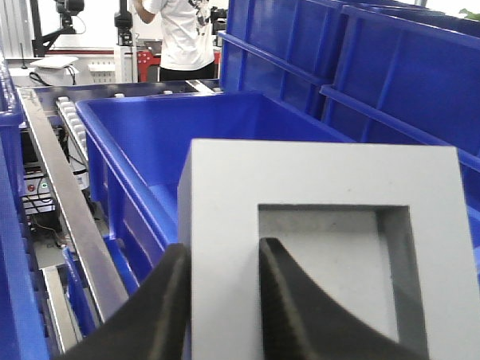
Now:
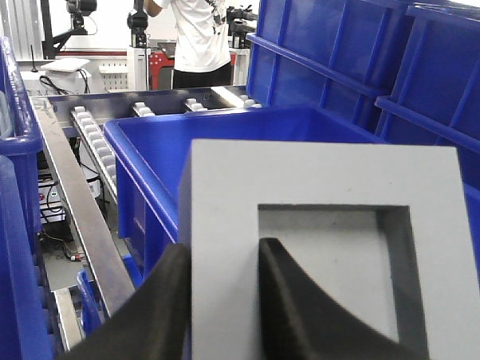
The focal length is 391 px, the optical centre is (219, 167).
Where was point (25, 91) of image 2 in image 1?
[10, 78]
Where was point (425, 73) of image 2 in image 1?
[358, 64]
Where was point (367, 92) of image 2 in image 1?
[315, 82]
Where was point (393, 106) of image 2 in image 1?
[334, 93]
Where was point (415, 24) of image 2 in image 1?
[349, 21]
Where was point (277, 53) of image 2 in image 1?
[243, 49]
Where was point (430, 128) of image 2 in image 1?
[361, 111]
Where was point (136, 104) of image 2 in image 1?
[116, 95]
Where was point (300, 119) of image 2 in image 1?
[250, 104]
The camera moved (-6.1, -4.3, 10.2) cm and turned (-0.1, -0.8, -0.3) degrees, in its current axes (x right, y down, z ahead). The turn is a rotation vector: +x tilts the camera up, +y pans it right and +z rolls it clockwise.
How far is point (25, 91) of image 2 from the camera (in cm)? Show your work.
In image 1: (10, 78)
Lens distortion: small
Corrected for the turn = (10, 78) rotated by (0.1, 0.8, 0.3) degrees = (17, 77)
Parallax in y = 77 - 91 = -14 px
Pixels from centre = 77 - 167 = -90 px
Depth = (focal length * move down - pixels from centre * move ahead) / parallax = (391 * (-4.3) - (-90) * 10.2) / (-14) = (-1681.3 - (-918)) / (-14) = -763.3 / (-14) = 54.5 cm
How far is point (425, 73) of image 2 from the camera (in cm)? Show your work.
In image 1: (358, 64)
Lens distortion: small
Corrected for the turn = (358, 64) rotated by (0.1, 0.8, 0.3) degrees = (365, 63)
Parallax in x = 365 - 425 = -60 px
Pixels from centre = 365 - 219 = 146 px
Depth = (focal length * move right - pixels from centre * move ahead) / parallax = (391 * (-6.1) - 146 * 10.2) / (-60) = (-2385.1 - 1489.2) / (-60) = -3874.3 / (-60) = 64.6 cm
